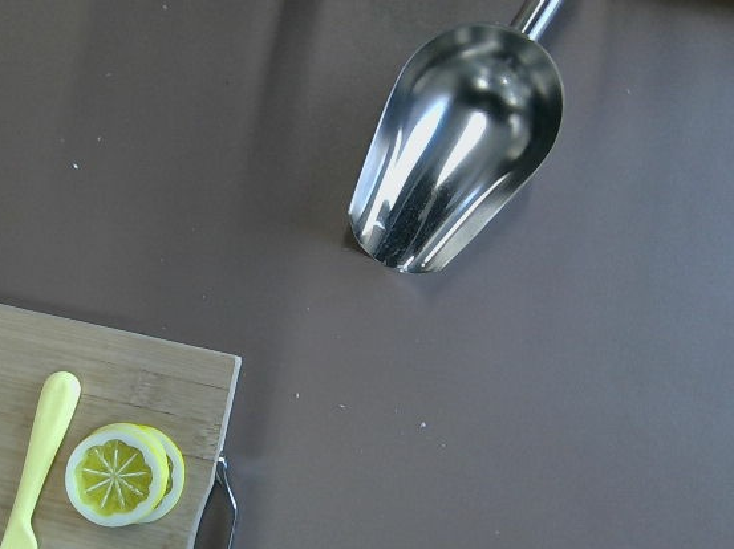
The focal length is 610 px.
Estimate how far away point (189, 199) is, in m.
0.40
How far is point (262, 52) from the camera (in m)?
0.40
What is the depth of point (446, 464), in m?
0.39
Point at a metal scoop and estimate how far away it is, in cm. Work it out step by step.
Location: (457, 146)
Opposite edges: (412, 272), (507, 26)
Apparent size = √((507 - 412)² + (272 - 26)²) = 264 px
Actual size ≈ 14.7 cm
Distance = focal length · actual size / apparent size = 610 · 14.7 / 264 = 34.0 cm
